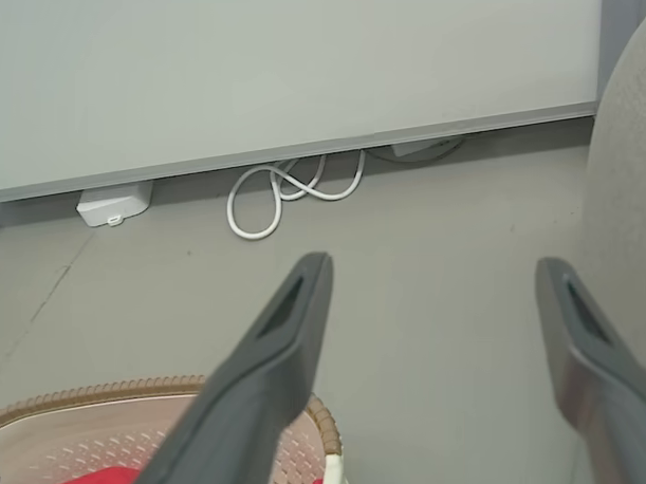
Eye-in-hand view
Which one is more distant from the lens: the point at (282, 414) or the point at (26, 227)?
the point at (26, 227)
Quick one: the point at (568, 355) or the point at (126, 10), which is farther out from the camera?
the point at (126, 10)
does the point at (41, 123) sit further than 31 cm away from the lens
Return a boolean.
true
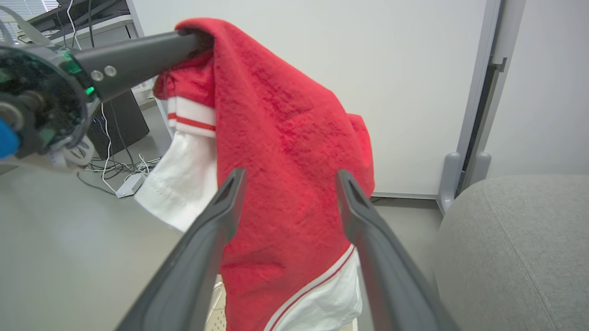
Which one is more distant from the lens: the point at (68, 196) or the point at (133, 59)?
the point at (68, 196)
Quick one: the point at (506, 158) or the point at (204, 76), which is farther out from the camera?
the point at (506, 158)
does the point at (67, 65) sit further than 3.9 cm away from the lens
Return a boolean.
true
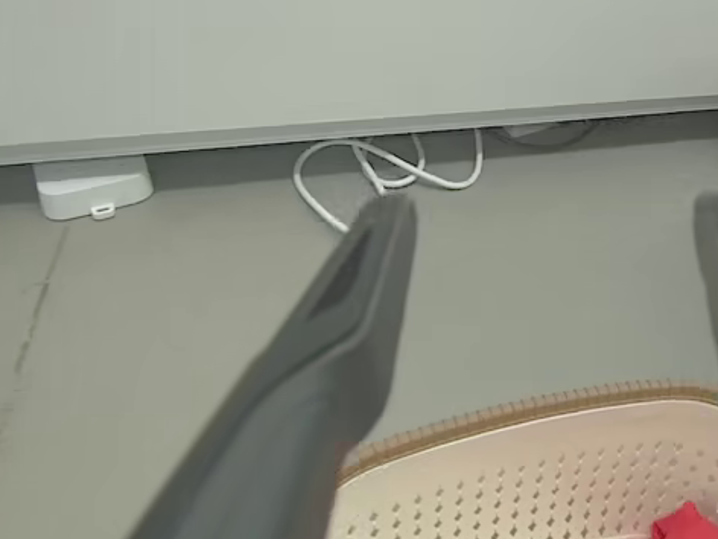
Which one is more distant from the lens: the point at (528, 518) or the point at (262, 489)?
the point at (528, 518)
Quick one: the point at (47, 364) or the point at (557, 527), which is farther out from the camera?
the point at (47, 364)
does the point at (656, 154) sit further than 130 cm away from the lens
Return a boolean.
false
